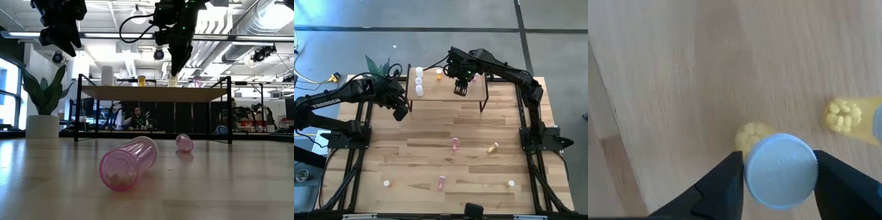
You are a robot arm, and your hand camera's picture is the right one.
Q1. Are my fingertips within 3.5 cm of the white-capped yellow bottle located at (777, 170)?
A1. Yes.

